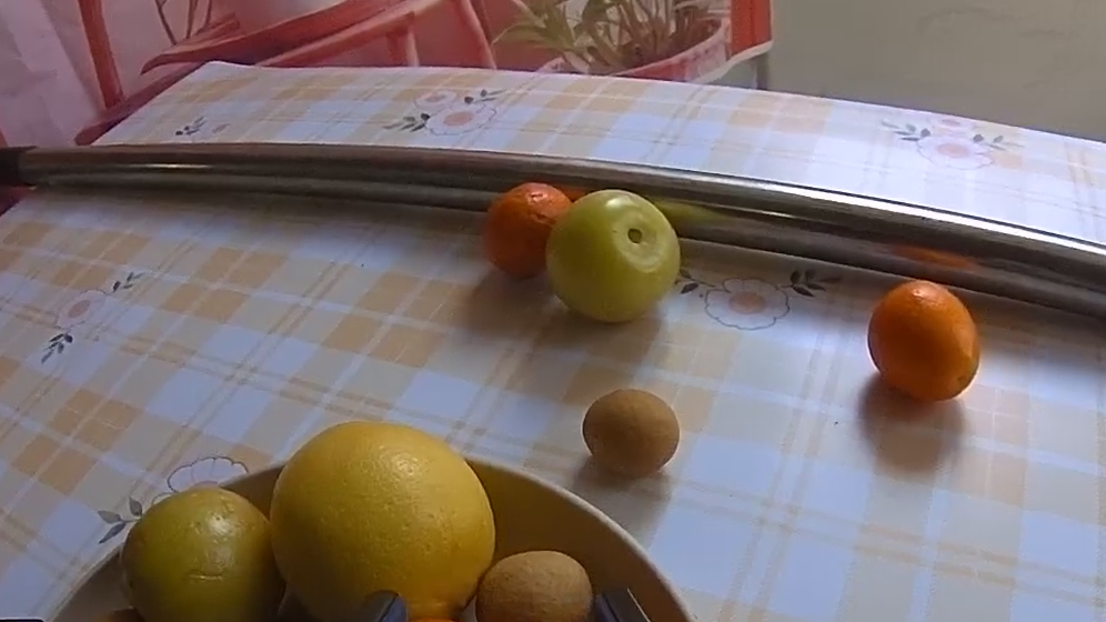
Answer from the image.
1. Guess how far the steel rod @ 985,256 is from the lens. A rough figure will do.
Approximately 26 centimetres.
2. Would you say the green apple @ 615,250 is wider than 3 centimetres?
Yep.
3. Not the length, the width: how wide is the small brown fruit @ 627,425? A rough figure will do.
Approximately 3 centimetres.
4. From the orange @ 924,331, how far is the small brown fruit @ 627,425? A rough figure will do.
Approximately 10 centimetres.
